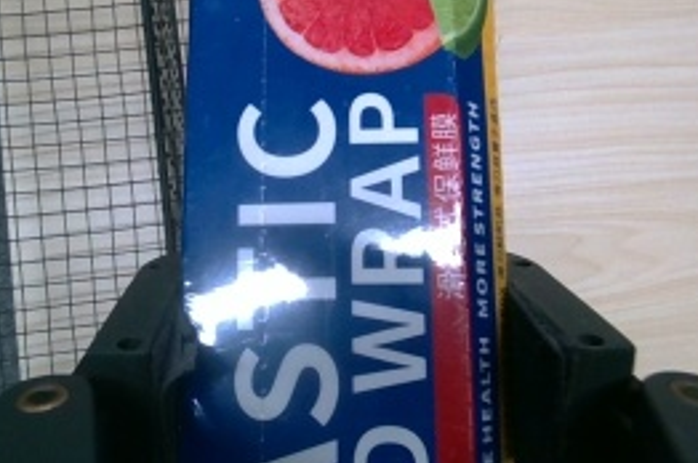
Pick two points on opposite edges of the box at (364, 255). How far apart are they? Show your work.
Physical size: about 4.6 cm
Endpoints: (182, 255), (496, 255)
Size in pixels = 496 - 182 = 314 px
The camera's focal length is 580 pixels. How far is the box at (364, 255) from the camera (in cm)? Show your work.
Distance = focal length * physical size / size in pixels = 580 * 4.6 / 314 = 8.5 cm
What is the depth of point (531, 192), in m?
0.373
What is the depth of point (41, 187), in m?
0.355
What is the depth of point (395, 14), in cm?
8.8
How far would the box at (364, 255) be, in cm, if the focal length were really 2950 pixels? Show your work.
Distance = focal length * physical size / size in pixels = 2950 * 4.6 / 314 = 43.2 cm
